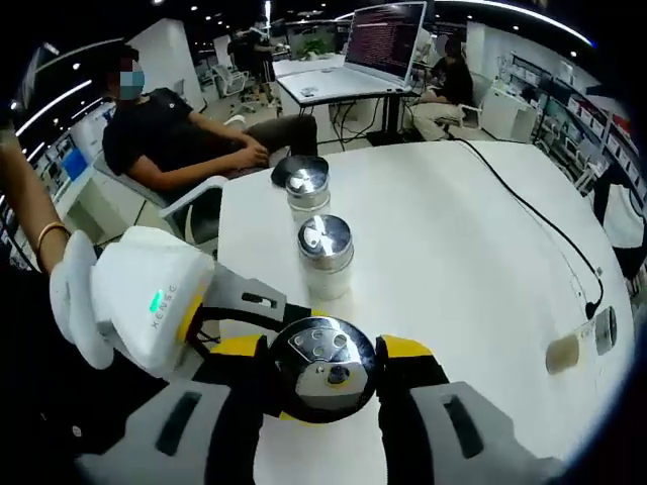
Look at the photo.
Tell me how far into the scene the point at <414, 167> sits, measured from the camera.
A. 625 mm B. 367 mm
B
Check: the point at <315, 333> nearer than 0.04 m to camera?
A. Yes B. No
B
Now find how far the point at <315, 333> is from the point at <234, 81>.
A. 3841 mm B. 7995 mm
A
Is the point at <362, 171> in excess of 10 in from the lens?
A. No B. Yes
B
